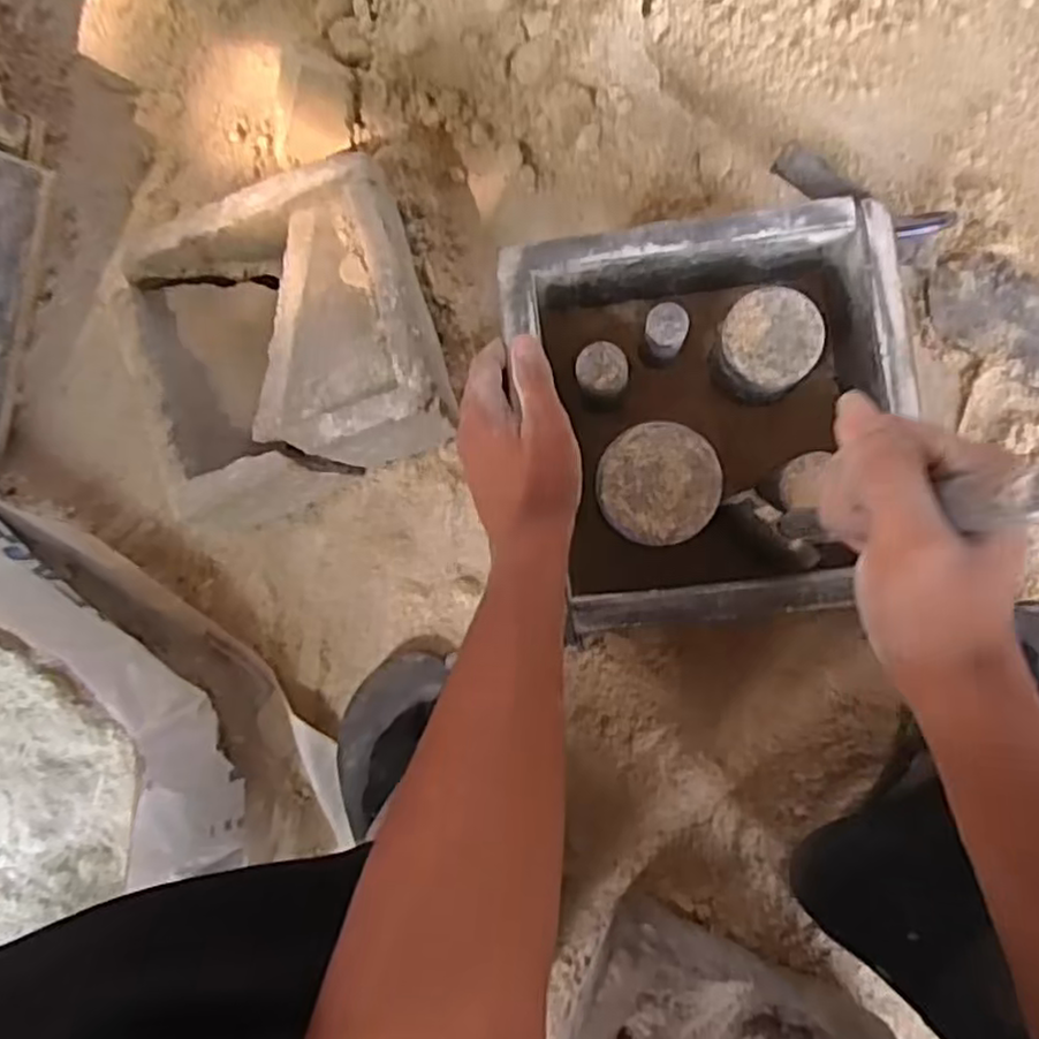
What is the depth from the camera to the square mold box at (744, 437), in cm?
51.5
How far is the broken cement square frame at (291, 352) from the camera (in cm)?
58.5
